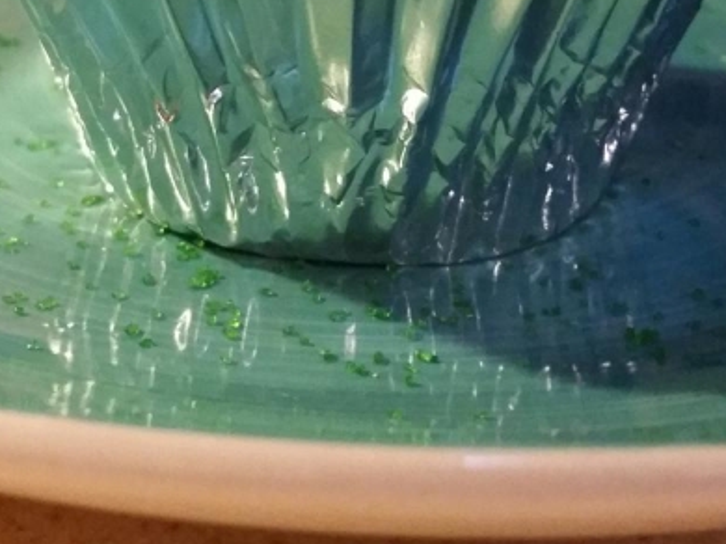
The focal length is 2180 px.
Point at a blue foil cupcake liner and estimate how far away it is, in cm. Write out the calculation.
Pixel: (369, 82)
Endpoints: (73, 99), (665, 60)
Size in the image = √((665 − 73)² + (99 − 60)²) = 593 px
Real size ≈ 5.7 cm
Distance = focal length × real size / size in the image = 2180 × 5.7 / 593 = 21.0 cm
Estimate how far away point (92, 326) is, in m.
0.19
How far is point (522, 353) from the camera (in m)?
0.19
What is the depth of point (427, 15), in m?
0.19
